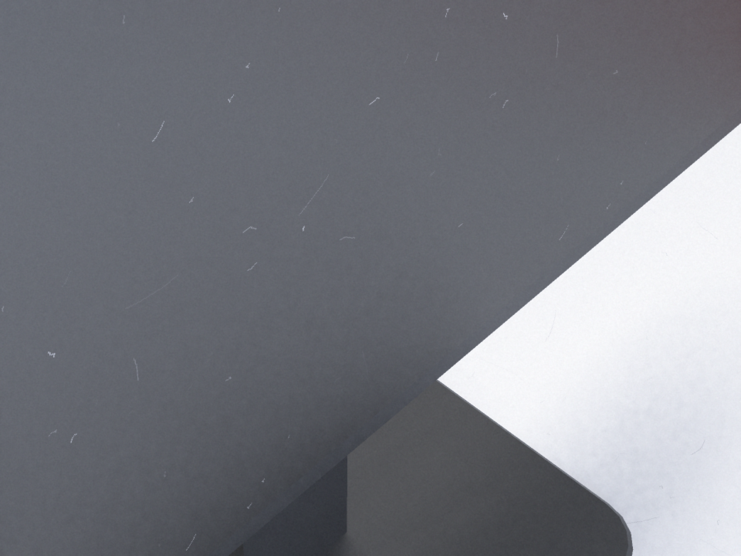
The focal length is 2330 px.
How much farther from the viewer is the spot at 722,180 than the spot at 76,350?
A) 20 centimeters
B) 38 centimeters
B
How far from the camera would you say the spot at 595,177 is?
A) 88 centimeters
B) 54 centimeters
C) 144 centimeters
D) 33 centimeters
A
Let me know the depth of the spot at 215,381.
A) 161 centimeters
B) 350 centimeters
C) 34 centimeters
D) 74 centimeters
D
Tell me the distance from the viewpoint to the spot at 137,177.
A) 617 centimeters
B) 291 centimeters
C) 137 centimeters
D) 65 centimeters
D
